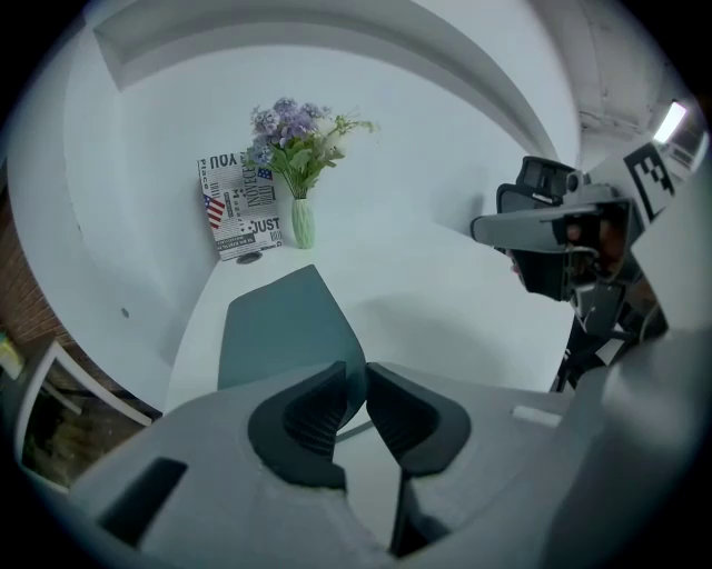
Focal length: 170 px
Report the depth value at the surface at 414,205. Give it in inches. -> About 23.7 inches from the camera.
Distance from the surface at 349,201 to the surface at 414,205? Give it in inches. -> Somewhere around 10.7 inches.
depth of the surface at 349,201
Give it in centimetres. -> 49.9 centimetres, roughly.
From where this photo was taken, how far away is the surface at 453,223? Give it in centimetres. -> Estimated at 74.5 centimetres.
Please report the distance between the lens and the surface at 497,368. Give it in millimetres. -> The surface at 497,368 sits about 159 millimetres away.
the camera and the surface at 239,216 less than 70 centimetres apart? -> Yes.
